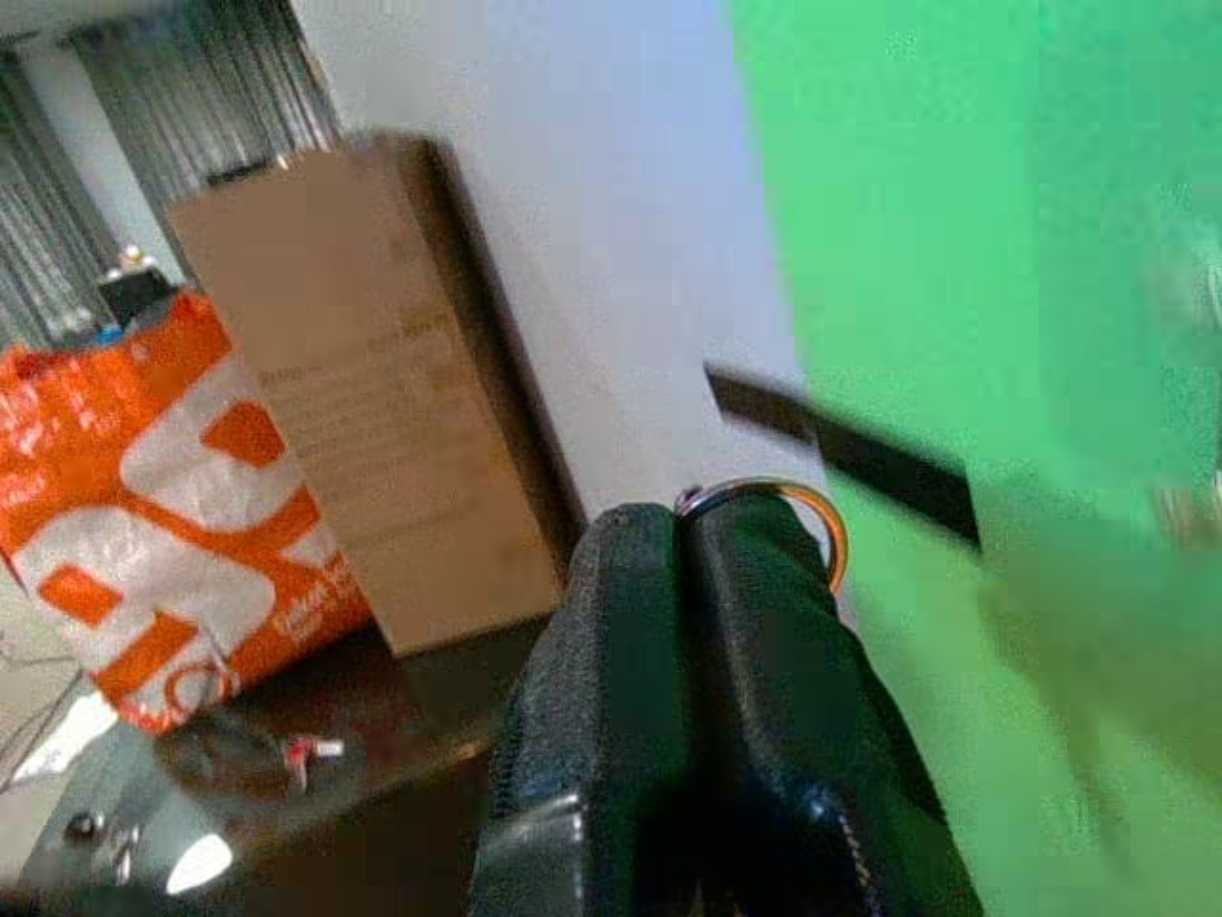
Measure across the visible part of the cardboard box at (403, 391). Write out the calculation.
Real size: about 19.0 cm
Endpoints: (285, 439), (501, 352)
Size in pixels = sqrt((501 - 285)^2 + (439 - 352)^2) = 233 px
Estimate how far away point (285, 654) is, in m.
0.725
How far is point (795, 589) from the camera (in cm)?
7.2
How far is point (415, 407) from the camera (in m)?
0.611
